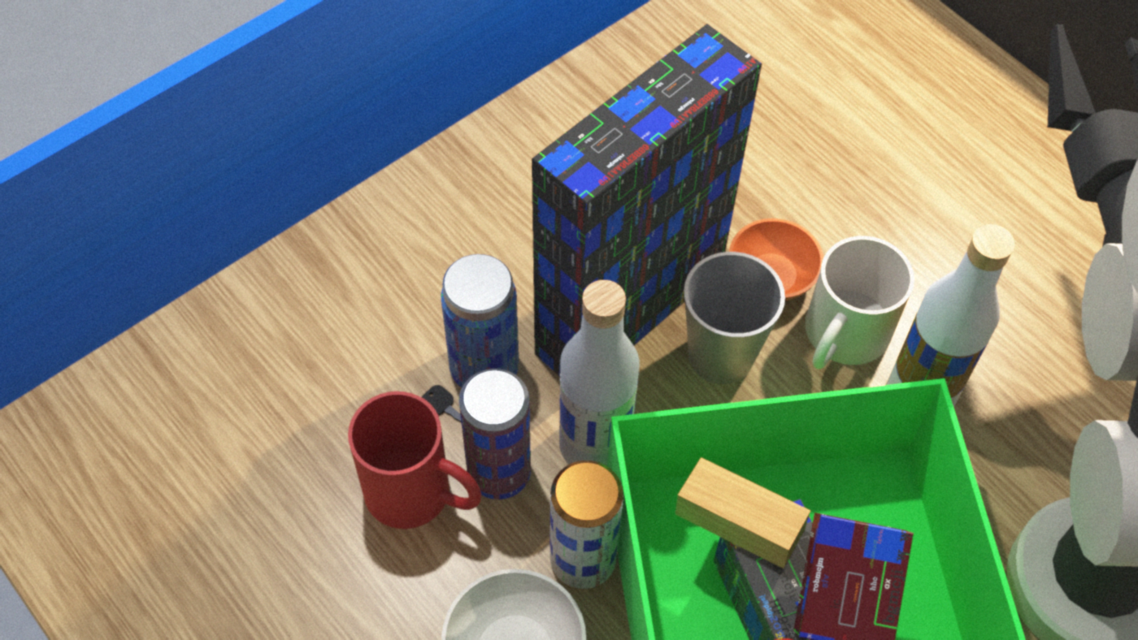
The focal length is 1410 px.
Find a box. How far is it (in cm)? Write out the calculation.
Pixel: (853, 581)
Edges: (803, 574), (902, 591)
Size in pixels = √((902 - 803)² + (591 - 574)²) = 100 px
Actual size ≈ 7.1 cm
Distance = focal length · actual size / size in pixels = 1410 · 7.1 / 100 = 100.1 cm
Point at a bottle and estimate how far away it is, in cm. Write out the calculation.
Pixel: (597, 375)
Edges: (560, 371), (637, 374)
Size in pixels = √((637 - 560)² + (374 - 371)²) = 77 px
Actual size ≈ 5.8 cm
Distance = focal length · actual size / size in pixels = 1410 · 5.8 / 77 = 106.2 cm
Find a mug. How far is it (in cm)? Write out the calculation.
Pixel: (860, 286)
Edges: (840, 362), (878, 239)
Size in pixels = √((878 - 840)² + (362 - 239)²) = 129 px
Actual size ≈ 11.1 cm
Distance = focal length · actual size / size in pixels = 1410 · 11.1 / 129 = 121.3 cm
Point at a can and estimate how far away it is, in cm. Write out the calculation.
Pixel: (497, 432)
Edges: (462, 434), (529, 433)
Size in pixels = √((529 - 462)² + (434 - 433)²) = 67 px
Actual size ≈ 5.1 cm
Distance = focal length · actual size / size in pixels = 1410 · 5.1 / 67 = 107.3 cm
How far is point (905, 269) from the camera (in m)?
1.192
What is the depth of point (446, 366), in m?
1.228
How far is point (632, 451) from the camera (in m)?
1.118
